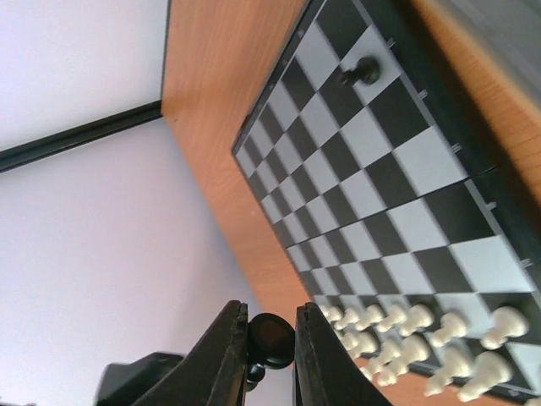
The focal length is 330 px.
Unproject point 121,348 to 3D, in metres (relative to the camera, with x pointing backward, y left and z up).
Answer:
(-0.641, 0.291, -0.287)

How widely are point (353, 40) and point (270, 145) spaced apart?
150 mm

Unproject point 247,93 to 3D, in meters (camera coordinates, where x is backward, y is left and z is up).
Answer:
(-0.353, 0.024, 0.115)

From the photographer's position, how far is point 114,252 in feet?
2.202

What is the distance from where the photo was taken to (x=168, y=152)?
749 millimetres

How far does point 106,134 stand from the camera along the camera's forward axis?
0.703 m

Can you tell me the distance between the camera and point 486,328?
7.63 inches

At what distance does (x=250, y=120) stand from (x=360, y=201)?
151 mm

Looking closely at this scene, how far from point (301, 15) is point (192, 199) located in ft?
1.898

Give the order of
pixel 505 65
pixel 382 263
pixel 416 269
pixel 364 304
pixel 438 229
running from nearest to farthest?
1. pixel 505 65
2. pixel 438 229
3. pixel 416 269
4. pixel 382 263
5. pixel 364 304

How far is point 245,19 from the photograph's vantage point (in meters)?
0.297

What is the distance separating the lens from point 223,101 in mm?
413

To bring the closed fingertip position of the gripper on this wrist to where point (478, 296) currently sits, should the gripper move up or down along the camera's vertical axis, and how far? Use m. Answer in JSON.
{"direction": "down", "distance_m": 0.022}

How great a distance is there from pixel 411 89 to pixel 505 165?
5.8 cm

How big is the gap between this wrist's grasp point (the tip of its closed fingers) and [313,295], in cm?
30.9

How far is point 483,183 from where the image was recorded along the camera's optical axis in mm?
160

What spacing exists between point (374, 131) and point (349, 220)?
8.4cm

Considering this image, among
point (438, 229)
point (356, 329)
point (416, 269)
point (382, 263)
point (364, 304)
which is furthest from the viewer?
point (356, 329)

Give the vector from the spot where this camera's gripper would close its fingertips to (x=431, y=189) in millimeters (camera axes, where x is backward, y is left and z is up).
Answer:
(-90, -90, 40)

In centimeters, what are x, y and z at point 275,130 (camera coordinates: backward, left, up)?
(-30.3, -0.5, 6.5)

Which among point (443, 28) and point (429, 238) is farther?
point (429, 238)

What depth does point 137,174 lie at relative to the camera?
28.24 inches

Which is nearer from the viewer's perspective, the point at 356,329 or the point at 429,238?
the point at 429,238

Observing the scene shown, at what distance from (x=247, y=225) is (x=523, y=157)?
421mm

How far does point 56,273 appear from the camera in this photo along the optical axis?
630 millimetres

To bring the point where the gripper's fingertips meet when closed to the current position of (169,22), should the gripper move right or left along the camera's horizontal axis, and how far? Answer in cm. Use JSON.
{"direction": "left", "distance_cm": 14.0}

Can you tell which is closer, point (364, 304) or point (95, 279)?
point (364, 304)
